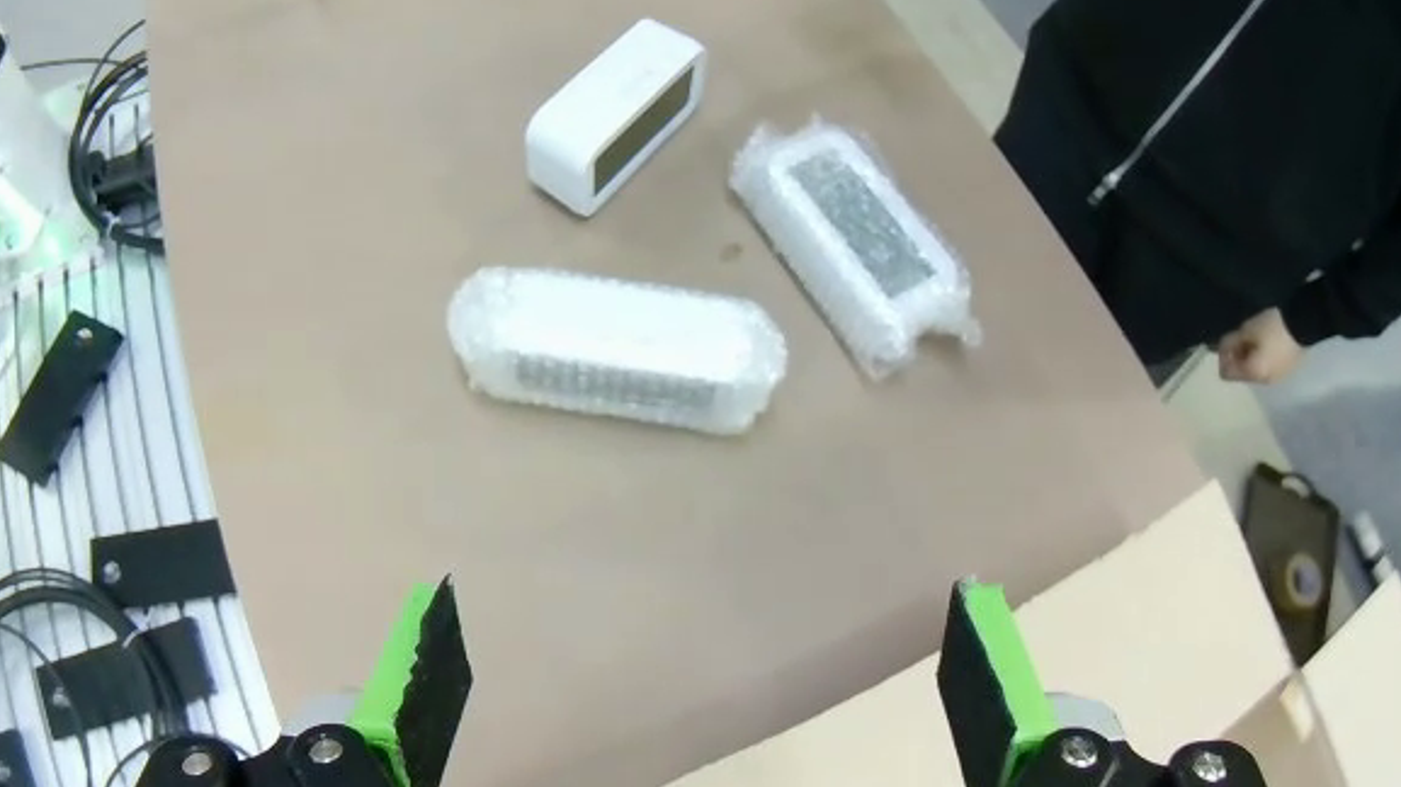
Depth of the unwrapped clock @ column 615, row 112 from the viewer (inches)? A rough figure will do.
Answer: Close to 21 in.
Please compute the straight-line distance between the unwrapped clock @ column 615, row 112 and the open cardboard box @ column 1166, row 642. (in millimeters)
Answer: Straight line: 427 mm.
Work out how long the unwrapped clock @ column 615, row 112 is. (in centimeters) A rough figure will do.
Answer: Approximately 14 cm.
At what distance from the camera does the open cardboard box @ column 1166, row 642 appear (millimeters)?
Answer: 360 mm.
